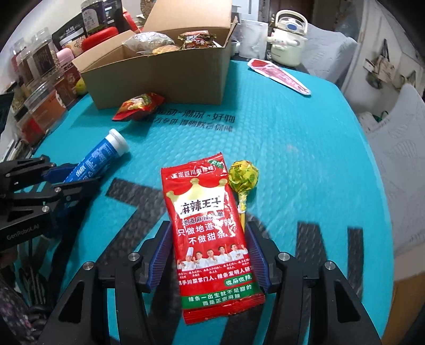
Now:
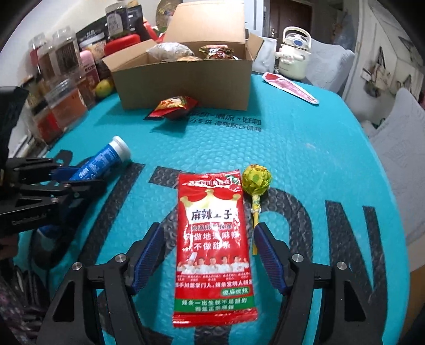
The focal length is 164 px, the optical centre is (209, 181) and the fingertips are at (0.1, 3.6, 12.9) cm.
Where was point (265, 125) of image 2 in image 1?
[238, 123]
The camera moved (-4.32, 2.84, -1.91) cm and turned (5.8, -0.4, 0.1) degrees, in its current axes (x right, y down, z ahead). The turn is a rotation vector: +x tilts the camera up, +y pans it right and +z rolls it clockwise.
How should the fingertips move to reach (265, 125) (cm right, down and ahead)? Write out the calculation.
Same point in image 1: (238, 123)
Lens distortion: too large to triangulate
Estimated depth ≈ 21.6 cm
Right of the camera ≈ 8.1 cm
Down from the camera ≈ -8.0 cm
From the fingertips = (right, down, depth) - fingertips = (8.1, -8.0, 21.6) - (0.1, 3.6, 12.9) = (8.0, -11.6, 8.7) cm
Would closing now pinch that exact spot? no
